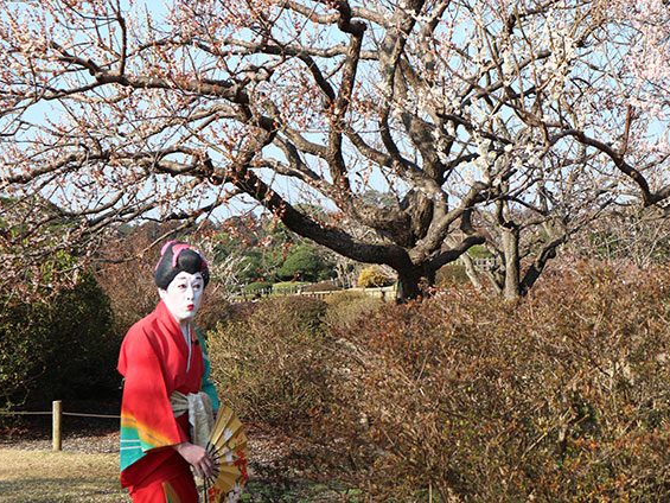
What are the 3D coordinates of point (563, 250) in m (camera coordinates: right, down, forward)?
(3.39, -0.01, 10.62)

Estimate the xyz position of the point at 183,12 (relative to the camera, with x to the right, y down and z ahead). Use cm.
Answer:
(-137, -215, 639)

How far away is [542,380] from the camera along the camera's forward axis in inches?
156

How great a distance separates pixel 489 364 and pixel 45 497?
4433mm

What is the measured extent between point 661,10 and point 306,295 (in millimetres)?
8255

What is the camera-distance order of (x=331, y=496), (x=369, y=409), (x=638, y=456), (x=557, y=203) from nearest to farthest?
(x=638, y=456) → (x=369, y=409) → (x=331, y=496) → (x=557, y=203)

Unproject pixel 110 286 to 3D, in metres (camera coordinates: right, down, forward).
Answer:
(-4.09, 0.64, 12.95)

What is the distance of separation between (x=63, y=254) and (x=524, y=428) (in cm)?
443

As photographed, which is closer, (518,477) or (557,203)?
(518,477)

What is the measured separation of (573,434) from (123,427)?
2581 millimetres

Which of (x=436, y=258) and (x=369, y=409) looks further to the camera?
(x=436, y=258)

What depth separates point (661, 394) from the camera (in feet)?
12.1

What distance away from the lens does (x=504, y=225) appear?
7624 millimetres

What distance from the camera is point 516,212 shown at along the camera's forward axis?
13111mm

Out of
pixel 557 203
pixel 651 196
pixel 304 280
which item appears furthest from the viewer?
pixel 304 280

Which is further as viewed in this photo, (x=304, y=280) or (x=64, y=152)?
(x=304, y=280)

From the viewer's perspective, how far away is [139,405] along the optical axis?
3.12 m

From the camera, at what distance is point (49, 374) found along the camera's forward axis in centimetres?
1001

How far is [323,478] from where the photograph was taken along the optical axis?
432cm

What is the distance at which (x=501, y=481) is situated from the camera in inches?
142

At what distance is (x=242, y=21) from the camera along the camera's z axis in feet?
20.3

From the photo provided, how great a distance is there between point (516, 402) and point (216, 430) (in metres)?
1.64

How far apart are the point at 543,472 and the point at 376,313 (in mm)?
2092
